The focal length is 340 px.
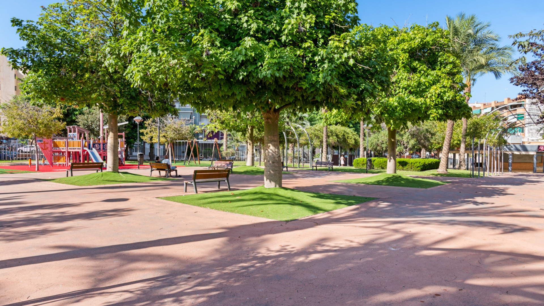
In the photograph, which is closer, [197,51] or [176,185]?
[197,51]

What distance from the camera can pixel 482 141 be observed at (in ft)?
103

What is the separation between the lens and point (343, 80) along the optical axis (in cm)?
898

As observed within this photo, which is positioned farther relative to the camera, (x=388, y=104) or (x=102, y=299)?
(x=388, y=104)

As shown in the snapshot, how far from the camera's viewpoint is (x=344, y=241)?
580 centimetres

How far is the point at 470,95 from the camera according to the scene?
24625 mm

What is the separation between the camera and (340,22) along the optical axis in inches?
371

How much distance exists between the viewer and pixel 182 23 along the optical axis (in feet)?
28.9

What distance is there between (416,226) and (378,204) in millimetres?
2942

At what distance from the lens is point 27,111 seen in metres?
27.1

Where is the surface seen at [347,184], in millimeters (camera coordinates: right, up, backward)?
(3495, -1442, -15906)

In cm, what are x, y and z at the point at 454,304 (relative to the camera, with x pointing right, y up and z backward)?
(182, -151, -340)

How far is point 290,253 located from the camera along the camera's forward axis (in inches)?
201

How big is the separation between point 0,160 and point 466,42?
4841 centimetres

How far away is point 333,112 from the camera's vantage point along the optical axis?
15.9 m

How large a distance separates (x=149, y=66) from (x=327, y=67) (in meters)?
4.21

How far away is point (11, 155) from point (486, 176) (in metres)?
51.6

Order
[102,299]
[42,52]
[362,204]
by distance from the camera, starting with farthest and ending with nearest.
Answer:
[42,52] → [362,204] → [102,299]

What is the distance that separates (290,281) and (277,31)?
6.66 metres

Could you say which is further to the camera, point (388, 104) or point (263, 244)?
point (388, 104)

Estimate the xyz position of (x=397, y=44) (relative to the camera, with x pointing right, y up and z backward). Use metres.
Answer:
(5.85, 5.04, -15.96)

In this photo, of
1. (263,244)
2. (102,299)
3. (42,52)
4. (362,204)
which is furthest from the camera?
(42,52)

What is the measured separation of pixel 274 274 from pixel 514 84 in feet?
64.2
